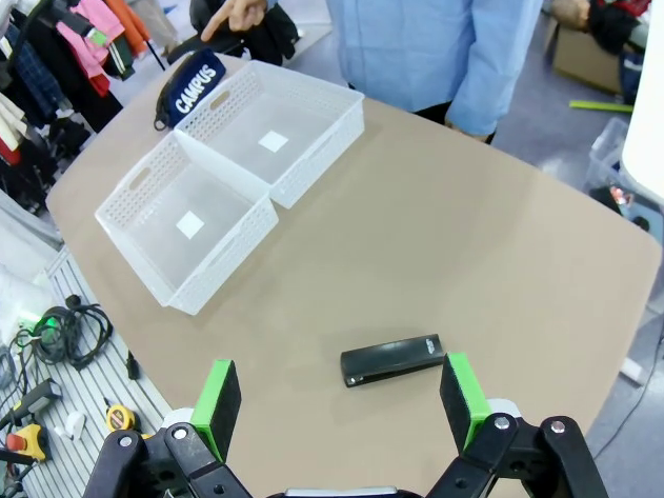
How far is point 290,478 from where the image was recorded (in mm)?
397

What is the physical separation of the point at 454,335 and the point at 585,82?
215.1 cm

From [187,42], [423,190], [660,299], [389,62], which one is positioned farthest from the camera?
[187,42]

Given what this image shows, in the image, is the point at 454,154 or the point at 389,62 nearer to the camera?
the point at 454,154

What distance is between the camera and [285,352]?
1.557 feet

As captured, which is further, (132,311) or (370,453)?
(132,311)

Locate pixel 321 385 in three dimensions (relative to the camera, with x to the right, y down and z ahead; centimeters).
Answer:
(-1.3, 16.6, 44.4)

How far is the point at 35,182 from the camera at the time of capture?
6.605ft

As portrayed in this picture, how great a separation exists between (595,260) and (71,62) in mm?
2099

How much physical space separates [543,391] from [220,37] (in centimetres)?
243.6

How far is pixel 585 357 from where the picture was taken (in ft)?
1.231

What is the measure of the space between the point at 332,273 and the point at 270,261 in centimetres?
9.5

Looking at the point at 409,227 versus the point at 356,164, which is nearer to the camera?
the point at 409,227

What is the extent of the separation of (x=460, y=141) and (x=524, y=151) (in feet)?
4.362

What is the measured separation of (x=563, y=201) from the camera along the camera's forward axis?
1.559ft

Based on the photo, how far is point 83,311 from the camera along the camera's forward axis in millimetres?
743

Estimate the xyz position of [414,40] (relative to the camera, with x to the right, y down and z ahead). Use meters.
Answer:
(0.136, -0.347, 0.561)

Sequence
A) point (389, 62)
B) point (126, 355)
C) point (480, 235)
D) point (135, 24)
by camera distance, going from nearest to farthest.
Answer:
point (480, 235), point (389, 62), point (126, 355), point (135, 24)

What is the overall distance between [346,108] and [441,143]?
6.53 inches

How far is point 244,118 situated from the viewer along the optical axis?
0.714m

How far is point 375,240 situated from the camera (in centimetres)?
52.0

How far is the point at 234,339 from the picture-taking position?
50.1cm

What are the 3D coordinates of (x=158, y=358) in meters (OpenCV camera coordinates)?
(-0.260, 0.162, 0.514)
